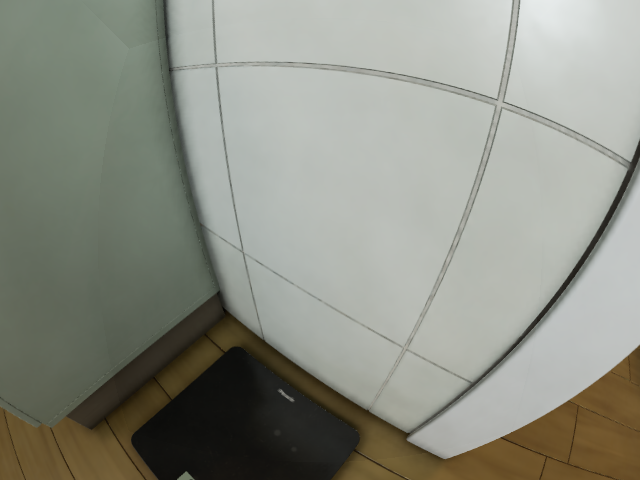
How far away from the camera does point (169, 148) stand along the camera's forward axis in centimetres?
33.1

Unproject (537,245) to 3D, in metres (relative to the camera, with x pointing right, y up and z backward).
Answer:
(0.139, -0.004, -0.144)

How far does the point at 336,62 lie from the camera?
16.5cm

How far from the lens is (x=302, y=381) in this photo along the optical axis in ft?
1.594

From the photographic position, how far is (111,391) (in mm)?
372

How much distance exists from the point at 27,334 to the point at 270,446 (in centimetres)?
40.3

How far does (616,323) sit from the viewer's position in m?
0.108

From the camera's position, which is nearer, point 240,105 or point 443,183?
point 443,183

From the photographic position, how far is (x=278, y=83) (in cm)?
20.3

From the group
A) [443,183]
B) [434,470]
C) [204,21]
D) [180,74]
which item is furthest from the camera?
[434,470]

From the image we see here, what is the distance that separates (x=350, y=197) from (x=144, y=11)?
32.4cm

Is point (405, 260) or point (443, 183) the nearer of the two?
point (443, 183)

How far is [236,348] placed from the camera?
0.510m

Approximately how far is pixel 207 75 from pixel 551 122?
0.986ft

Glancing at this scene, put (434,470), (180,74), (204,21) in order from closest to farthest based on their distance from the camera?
(204,21), (180,74), (434,470)

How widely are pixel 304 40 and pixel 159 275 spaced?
15.37 inches

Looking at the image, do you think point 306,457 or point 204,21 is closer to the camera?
point 204,21

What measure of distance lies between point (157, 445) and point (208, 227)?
39.6 centimetres

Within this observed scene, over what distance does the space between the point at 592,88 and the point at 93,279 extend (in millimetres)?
514

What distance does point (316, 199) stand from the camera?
24.8cm

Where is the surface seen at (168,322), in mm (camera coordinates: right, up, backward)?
(-274, -149, -447)

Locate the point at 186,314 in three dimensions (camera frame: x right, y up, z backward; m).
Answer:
(-0.251, -0.140, -0.480)

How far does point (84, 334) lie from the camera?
301mm
